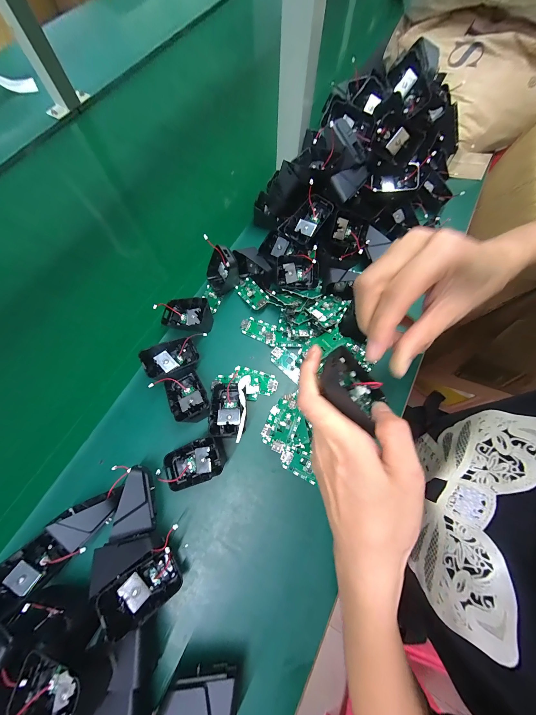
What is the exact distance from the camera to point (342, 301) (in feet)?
1.214

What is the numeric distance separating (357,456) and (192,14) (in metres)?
1.624

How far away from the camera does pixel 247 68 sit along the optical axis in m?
0.705

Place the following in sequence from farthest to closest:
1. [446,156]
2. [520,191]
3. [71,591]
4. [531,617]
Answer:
1. [446,156]
2. [520,191]
3. [71,591]
4. [531,617]

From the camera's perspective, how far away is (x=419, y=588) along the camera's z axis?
0.209 m

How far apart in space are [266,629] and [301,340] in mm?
324

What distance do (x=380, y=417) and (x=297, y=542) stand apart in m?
0.205

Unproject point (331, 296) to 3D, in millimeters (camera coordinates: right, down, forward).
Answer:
(96, -93, 374)

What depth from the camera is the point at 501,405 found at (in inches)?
8.76

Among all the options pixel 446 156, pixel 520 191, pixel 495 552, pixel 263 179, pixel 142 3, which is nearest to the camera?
pixel 495 552

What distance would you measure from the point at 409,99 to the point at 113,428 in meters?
0.658

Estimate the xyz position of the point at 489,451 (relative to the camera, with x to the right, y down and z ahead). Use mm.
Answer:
(185, 78, 207)

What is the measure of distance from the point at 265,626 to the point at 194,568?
3.66 inches

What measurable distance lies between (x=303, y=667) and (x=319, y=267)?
45.1 cm

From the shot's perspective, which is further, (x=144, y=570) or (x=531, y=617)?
(x=144, y=570)

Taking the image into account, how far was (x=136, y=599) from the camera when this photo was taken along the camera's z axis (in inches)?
9.80

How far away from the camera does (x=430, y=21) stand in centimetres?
49.2

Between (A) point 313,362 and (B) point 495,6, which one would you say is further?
(B) point 495,6

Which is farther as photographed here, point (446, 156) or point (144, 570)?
point (446, 156)

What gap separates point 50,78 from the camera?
0.512m

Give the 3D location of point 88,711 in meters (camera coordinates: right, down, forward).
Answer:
(-0.145, 0.285, 0.200)

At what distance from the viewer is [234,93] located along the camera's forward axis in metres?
0.714

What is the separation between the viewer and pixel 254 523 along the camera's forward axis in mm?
290
